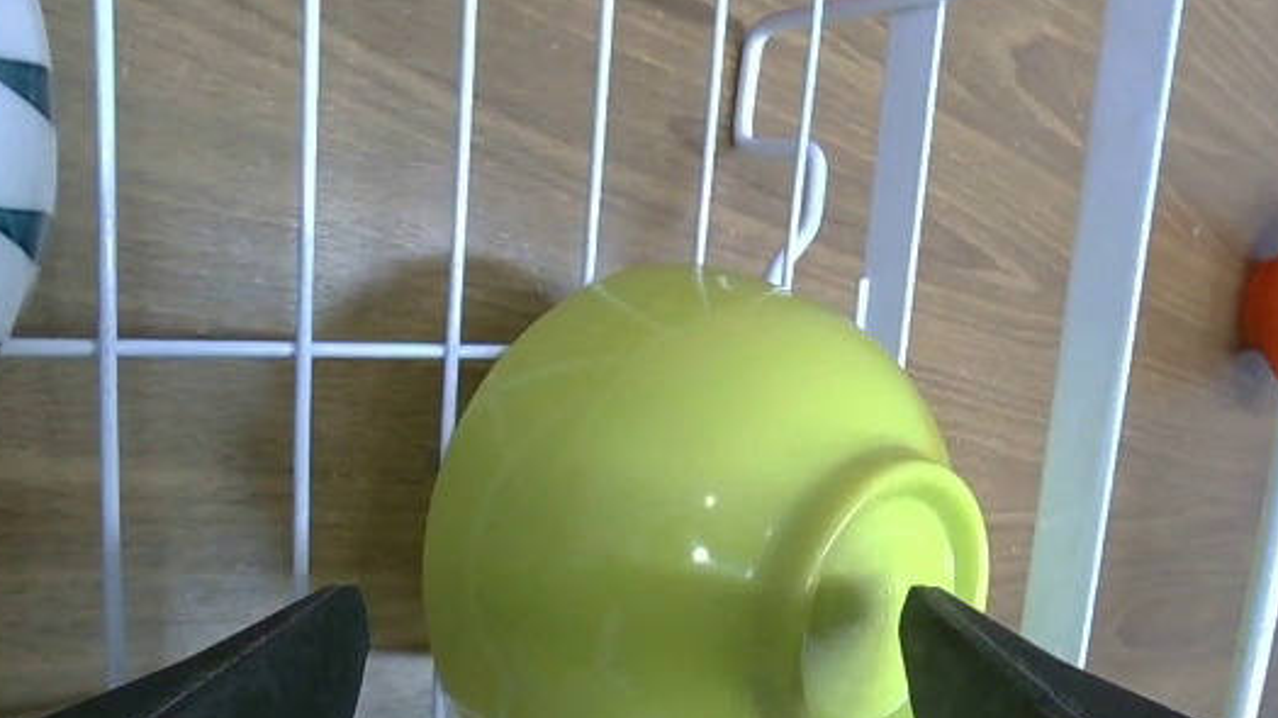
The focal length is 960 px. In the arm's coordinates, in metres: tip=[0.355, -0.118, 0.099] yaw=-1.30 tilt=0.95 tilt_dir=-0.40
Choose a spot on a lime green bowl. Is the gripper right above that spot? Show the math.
Lime green bowl: pixel (699, 490)
Where the gripper would land: (630, 608)
Error right in the image ≈ 0.004 m
Error up in the image ≈ 0.020 m
Image right, in the arm's axes = (cos(yaw), sin(yaw)) = (cos(-1.30), sin(-1.30)) = (0.267, -0.964)
Image up, in the arm's axes = (-sin(yaw), cos(yaw)) = (0.964, 0.267)
Move = error right × image right + error up × image up = 0.004 × (0.267, -0.964) + 0.020 × (0.964, 0.267) = (0.020, 0.001) m
Goal = tip + move = (0.355, -0.118) + (0.020, 0.001) = (0.375, -0.117) m
Length of the move = √(0.020² + 0.001²) = 0.02002 m
Lined up (within 0.02 m)? 0.02002 ≥ 0.02, so no
